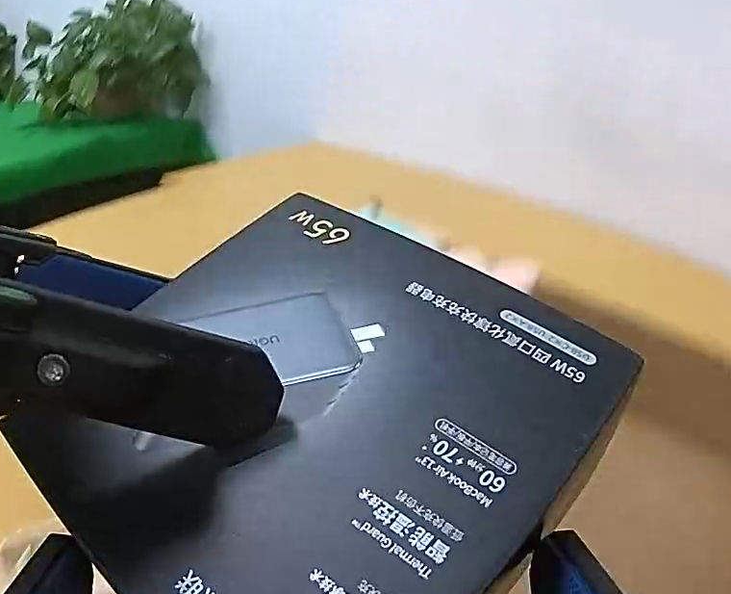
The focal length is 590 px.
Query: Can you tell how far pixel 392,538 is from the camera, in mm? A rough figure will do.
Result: 97
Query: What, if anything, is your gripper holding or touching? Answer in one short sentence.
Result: My gripper is holding a black charger box.
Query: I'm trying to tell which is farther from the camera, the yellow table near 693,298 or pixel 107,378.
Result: yellow table near 693,298
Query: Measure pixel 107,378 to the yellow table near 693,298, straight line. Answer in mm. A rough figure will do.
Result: 784
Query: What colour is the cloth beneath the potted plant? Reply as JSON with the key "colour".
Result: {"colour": "green"}
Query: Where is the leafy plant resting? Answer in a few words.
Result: On the cloth-covered surface
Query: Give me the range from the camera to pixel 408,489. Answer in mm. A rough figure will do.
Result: 103
